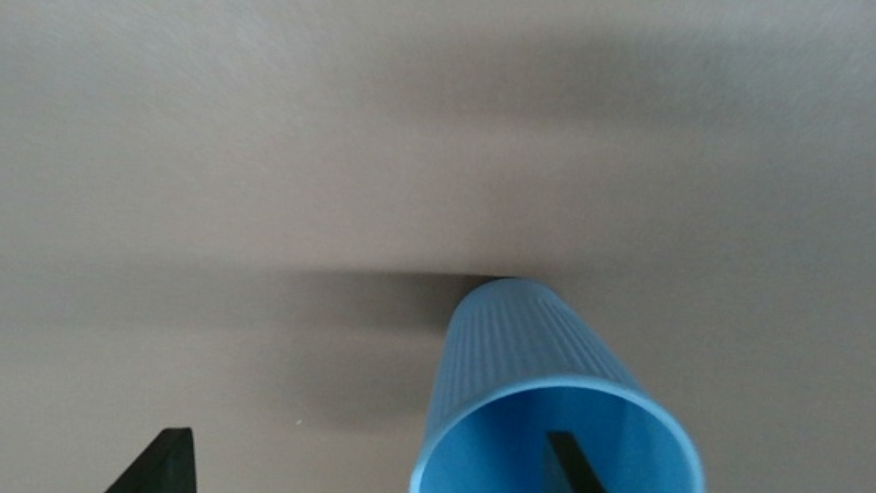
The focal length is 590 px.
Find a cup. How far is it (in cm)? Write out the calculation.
Pixel: (523, 373)
Edges: (413, 474), (641, 389)
Apparent size = √((641 − 413)² + (474 − 389)²) = 243 px
Real size ≈ 6.4 cm
Depth = focal length × real size ÷ apparent size = 590 × 6.4 ÷ 243 = 15.5 cm
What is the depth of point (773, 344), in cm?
26.4
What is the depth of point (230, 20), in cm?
22.5
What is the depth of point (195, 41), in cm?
22.8
